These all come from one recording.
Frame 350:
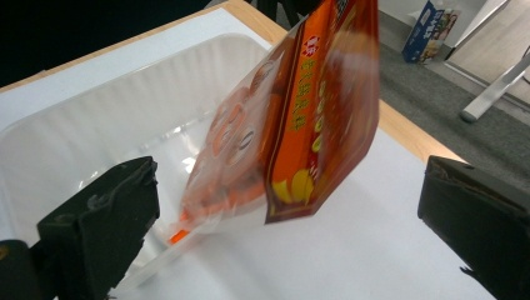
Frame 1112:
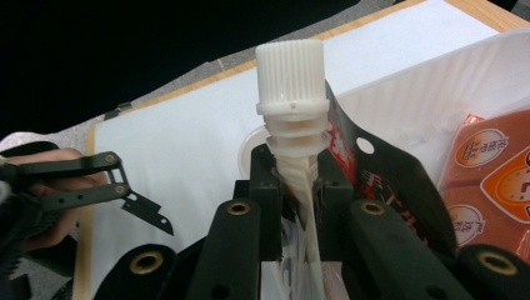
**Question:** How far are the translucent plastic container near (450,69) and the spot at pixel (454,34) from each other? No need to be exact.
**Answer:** 0.18 metres

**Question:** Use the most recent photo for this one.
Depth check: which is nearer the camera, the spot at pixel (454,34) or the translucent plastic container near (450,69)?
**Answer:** the translucent plastic container near (450,69)

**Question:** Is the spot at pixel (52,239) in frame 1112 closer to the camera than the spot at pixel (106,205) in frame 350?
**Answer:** nope

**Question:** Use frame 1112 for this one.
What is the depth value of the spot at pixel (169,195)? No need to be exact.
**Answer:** 0.28 metres

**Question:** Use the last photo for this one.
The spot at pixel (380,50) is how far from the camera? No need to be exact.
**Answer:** 0.34 metres

